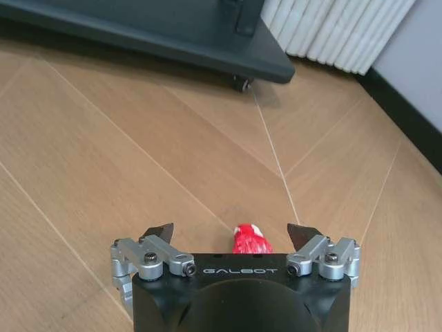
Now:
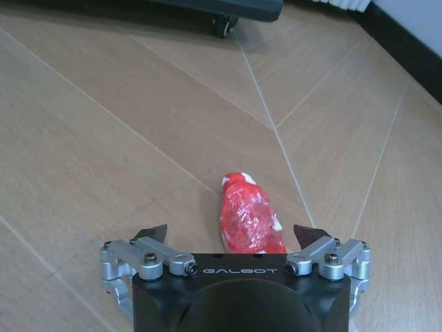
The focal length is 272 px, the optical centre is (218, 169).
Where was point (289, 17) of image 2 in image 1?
[298, 75]
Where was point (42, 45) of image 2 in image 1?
[94, 92]
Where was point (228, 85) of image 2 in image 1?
[244, 135]
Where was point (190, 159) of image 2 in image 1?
[212, 199]
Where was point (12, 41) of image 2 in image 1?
[72, 87]
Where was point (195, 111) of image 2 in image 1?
[217, 156]
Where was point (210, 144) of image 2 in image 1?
[228, 187]
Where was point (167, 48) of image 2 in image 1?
[194, 99]
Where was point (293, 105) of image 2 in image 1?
[299, 156]
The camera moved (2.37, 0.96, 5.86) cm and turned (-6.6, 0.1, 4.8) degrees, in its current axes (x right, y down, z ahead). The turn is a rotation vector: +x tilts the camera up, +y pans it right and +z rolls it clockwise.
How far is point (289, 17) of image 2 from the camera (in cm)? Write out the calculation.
Same point in image 1: (298, 75)
Lens distortion: small
With the camera's turn undone = (298, 75) rotated by (6.6, -0.1, -4.8) degrees = (292, 32)
Parallax in y = 32 - 17 = 15 px
Pixels from centre = 32 - 169 = -137 px
Depth = (focal length * move down - pixels from centre * move ahead) / parallax = (272 * 0.96 - (-137) * 5.86) / 15 = (261.12 - (-802.82)) / 15 = 1063.94 / 15 = 70.9 cm
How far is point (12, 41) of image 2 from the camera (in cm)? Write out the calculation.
Same point in image 1: (72, 87)
Lens distortion: small
With the camera's turn undone = (72, 87) rotated by (6.6, -0.1, -4.8) degrees = (58, 65)
Parallax in x = 58 - 12 = 46 px
Pixels from centre = 58 - 218 = -160 px
Depth = (focal length * move right - pixels from centre * move ahead) / parallax = (272 * 2.37 - (-160) * 5.86) / 46 = (644.64 - (-937.6)) / 46 = 1582.24 / 46 = 34.4 cm
